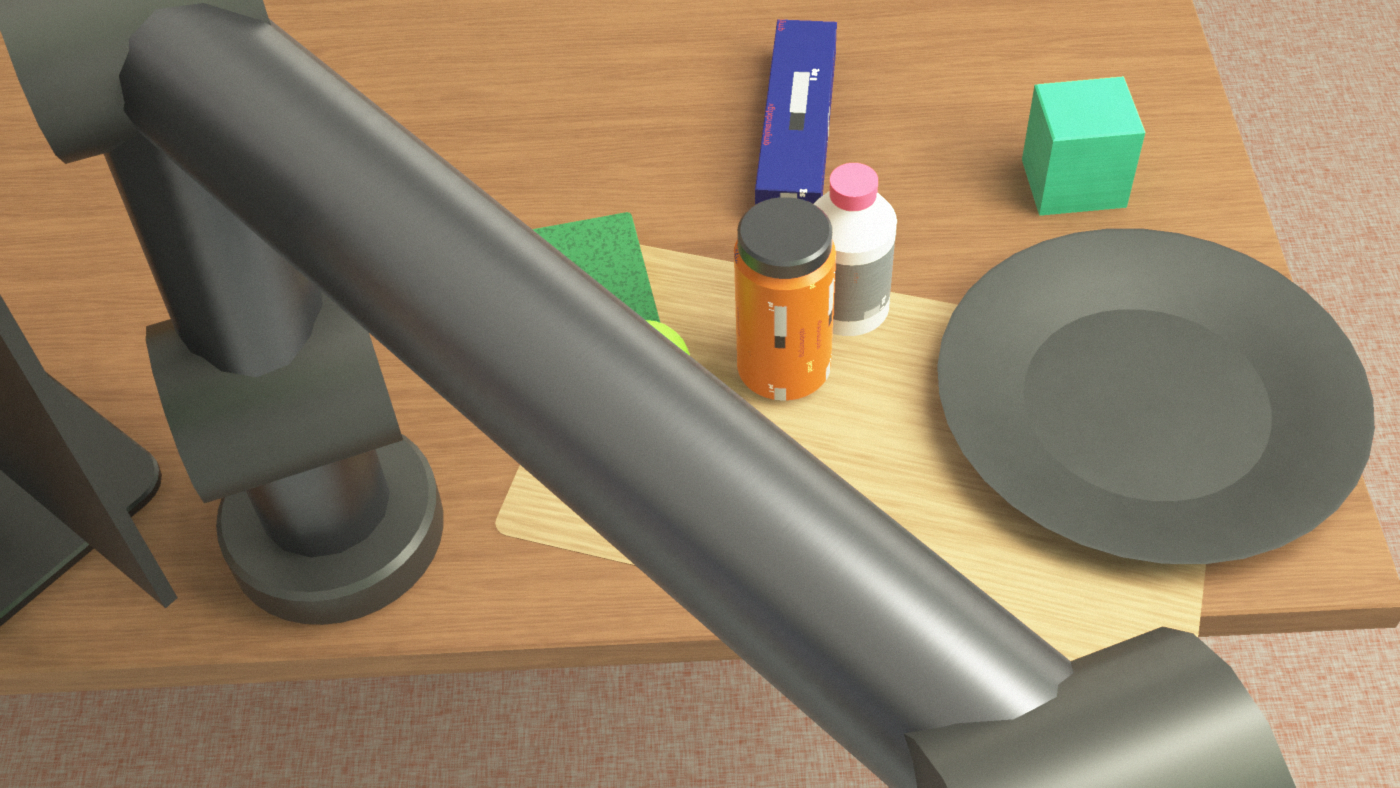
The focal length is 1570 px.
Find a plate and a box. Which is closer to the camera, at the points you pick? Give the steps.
Plate: pixel (1156, 396), depth: about 101.0 cm
Box: pixel (797, 111), depth: about 114.5 cm
Depths: 101.0 < 114.5
Answer: plate
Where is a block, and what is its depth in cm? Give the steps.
Location: (1082, 145)
Edge pixels: (1077, 81), (1089, 210)
Span in the image = sqrt((1089 - 1077)^2 + (210 - 81)^2) = 130 px
Physical span: about 9.0 cm
Distance = focal length * physical span / span in the image = 1570 * 9.0 / 130 = 108.7 cm
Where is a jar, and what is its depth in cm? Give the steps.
Location: (784, 297)
Edge pixels: (735, 298), (833, 298)
Span in the image = 833 - 735 = 98 px
Physical span: about 6.0 cm
Distance = focal length * physical span / span in the image = 1570 * 6.0 / 98 = 96.1 cm
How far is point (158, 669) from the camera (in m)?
0.93
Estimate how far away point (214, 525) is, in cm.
98.2
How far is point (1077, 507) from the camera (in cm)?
95.0
